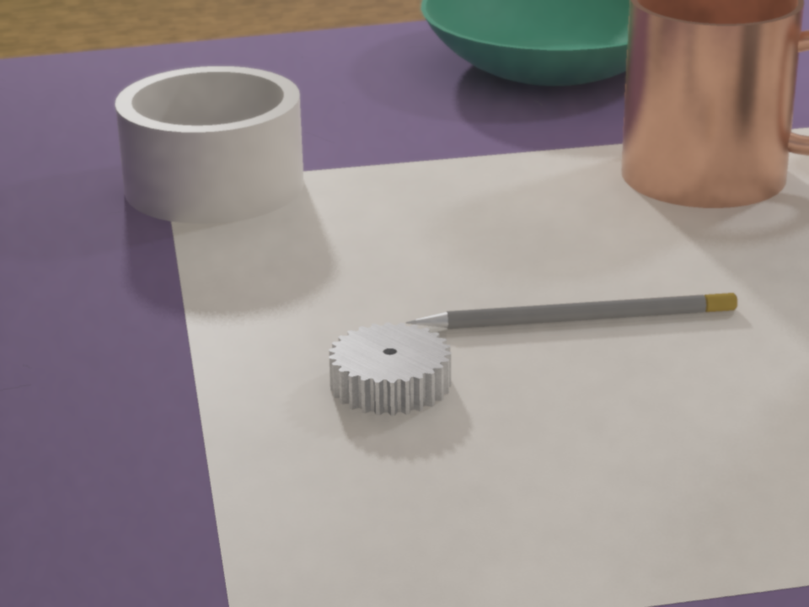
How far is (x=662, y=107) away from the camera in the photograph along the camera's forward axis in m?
0.810

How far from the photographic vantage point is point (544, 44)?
1032mm

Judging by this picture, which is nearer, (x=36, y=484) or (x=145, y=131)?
(x=36, y=484)

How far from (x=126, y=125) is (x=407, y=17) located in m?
2.742

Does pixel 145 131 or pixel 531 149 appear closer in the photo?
pixel 145 131

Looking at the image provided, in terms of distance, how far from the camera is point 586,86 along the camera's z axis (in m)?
0.977

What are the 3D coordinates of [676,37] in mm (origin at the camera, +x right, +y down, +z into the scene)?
(129, -126, 790)

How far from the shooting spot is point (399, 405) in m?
0.656

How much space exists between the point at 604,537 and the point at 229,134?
309 millimetres

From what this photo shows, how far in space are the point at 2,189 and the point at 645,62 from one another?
33.2 cm

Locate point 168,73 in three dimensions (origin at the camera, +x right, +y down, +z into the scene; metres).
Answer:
(-0.122, -0.119, 0.865)

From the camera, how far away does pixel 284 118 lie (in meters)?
0.814

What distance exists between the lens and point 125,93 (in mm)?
841

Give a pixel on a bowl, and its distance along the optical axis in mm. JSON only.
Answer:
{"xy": [535, 32], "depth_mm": 1047}

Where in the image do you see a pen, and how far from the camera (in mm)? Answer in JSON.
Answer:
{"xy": [581, 311], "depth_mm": 717}

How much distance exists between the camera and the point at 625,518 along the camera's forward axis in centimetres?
59.2

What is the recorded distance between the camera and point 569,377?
0.680 metres

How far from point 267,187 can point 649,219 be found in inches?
7.36

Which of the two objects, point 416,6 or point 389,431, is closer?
point 389,431
